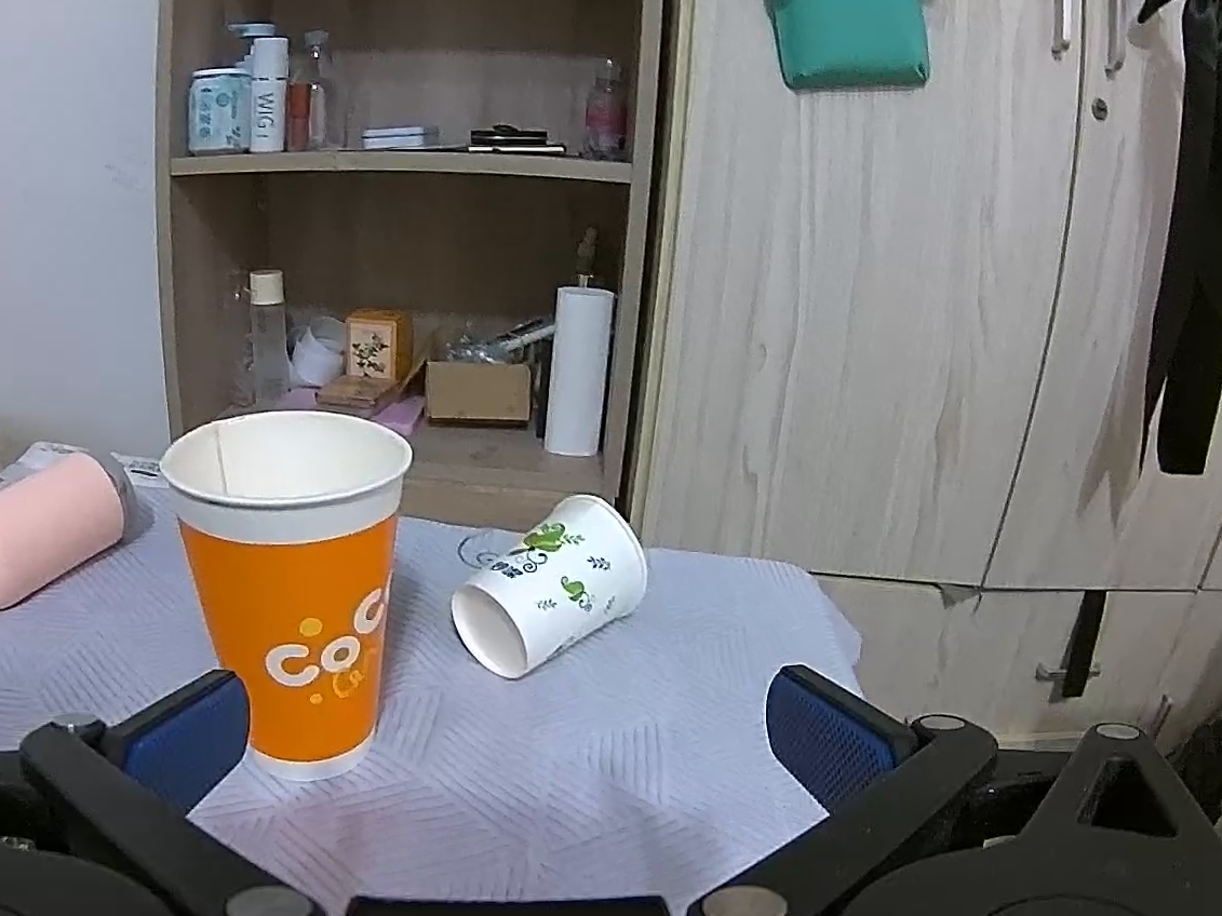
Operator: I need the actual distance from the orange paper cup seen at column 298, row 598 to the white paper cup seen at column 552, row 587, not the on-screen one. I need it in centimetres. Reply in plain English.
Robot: distance from the orange paper cup seen at column 298, row 598 to the white paper cup seen at column 552, row 587 is roughly 14.0 centimetres
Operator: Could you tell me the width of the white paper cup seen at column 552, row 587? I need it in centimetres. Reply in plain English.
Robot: The white paper cup seen at column 552, row 587 is roughly 5.7 centimetres across.
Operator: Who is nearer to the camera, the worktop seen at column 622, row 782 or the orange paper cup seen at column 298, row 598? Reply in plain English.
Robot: Depth-wise, of the worktop seen at column 622, row 782 and the orange paper cup seen at column 298, row 598, the nearer is the orange paper cup.
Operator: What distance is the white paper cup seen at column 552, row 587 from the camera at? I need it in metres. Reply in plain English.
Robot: The white paper cup seen at column 552, row 587 has a depth from the camera of 0.371 metres.
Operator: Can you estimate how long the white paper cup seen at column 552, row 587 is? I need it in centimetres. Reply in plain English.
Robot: A ruler laid along the white paper cup seen at column 552, row 587 would read about 10.0 centimetres.
